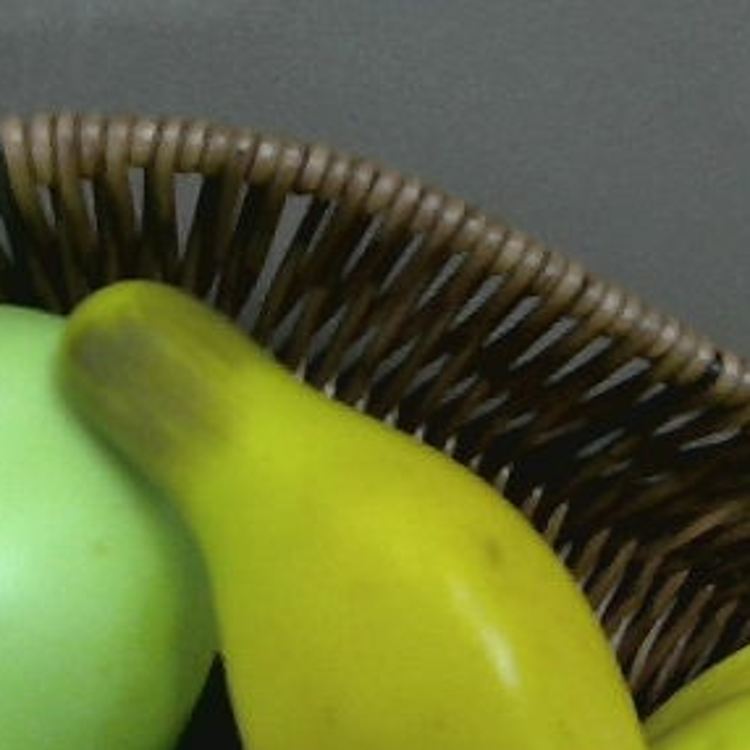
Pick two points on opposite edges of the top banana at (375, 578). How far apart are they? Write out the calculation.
Actual size ≈ 3.2 cm
Endpoints: (222, 646), (519, 516)
Size in pixels = √((519 − 222)² + (646 − 516)²) = 324 px
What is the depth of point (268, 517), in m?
0.118
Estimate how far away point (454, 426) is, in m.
0.197
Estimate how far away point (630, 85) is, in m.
0.208
